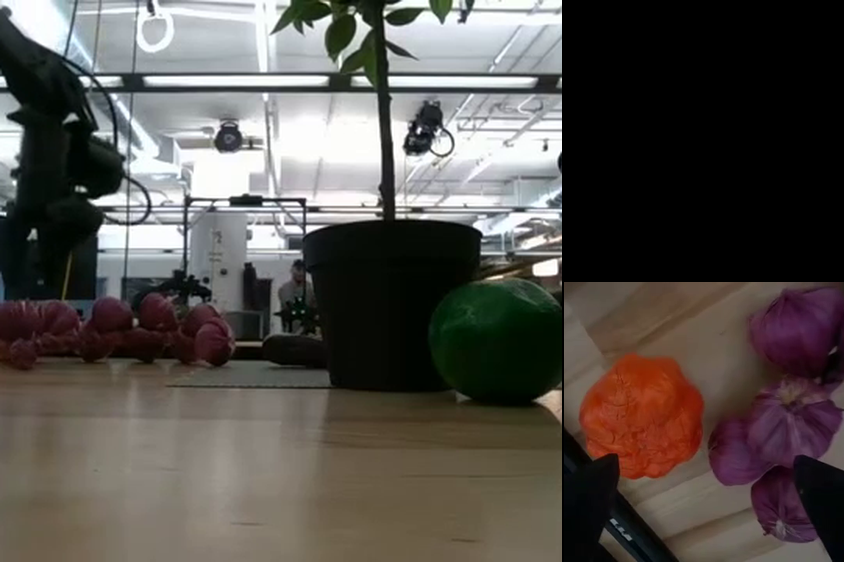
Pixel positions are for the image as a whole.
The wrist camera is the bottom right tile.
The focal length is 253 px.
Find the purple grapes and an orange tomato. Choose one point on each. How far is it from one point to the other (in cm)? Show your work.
Purple grapes: at (803, 383), depth ≈ 13.8 cm
Orange tomato: at (642, 414), depth ≈ 13.1 cm
Gap across the image ≈ 8.9 cm
Depth gap = 13.8 - 13.1 = 0.7 cm
Total distance = √(gap across the image² + depth gap²) = √(8.9² + 0.7²) = 8.9 cm
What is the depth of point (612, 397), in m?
0.130
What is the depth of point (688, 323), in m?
0.165
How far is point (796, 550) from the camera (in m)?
0.249
